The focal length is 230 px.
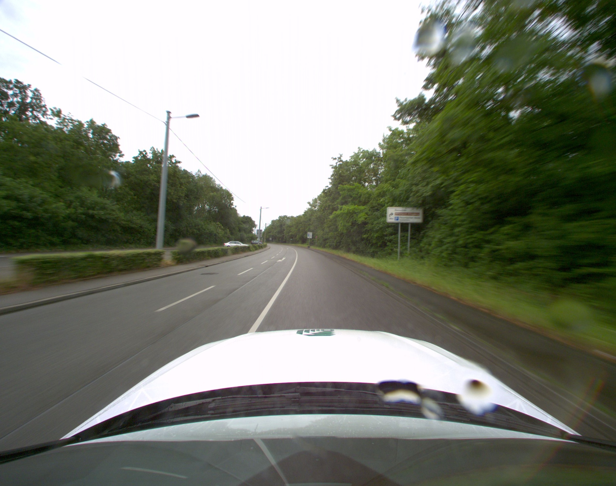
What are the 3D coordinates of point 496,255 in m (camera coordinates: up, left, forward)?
(-0.48, -6.29, 7.87)

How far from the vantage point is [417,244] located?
15.4 metres

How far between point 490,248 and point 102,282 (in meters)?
13.8

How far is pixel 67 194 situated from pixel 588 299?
130 feet

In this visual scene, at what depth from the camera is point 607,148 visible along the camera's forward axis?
14.1 feet

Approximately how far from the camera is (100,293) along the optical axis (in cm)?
706

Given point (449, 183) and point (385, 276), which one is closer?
point (385, 276)

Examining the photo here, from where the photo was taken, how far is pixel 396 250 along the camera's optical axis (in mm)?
15941

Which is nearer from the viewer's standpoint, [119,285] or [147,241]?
[119,285]

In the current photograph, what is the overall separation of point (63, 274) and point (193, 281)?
155 inches

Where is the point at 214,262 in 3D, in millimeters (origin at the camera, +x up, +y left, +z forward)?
(-1523, 7211, 16897)

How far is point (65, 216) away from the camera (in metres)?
23.5

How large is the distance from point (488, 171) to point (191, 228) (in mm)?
55418

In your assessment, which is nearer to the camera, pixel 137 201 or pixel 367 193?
pixel 367 193

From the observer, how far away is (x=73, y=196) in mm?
25040

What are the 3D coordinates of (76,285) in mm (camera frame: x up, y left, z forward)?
(-1419, 7751, 7578)

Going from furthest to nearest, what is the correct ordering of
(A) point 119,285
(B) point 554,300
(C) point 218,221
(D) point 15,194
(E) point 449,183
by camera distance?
(C) point 218,221, (D) point 15,194, (E) point 449,183, (A) point 119,285, (B) point 554,300

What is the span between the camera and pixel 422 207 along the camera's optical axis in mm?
14800

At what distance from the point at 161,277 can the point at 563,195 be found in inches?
565

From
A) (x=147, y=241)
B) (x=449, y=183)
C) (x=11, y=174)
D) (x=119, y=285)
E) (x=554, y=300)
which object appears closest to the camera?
(x=554, y=300)

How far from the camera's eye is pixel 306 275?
426 inches

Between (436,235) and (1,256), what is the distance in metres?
27.9

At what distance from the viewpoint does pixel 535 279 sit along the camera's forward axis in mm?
6376
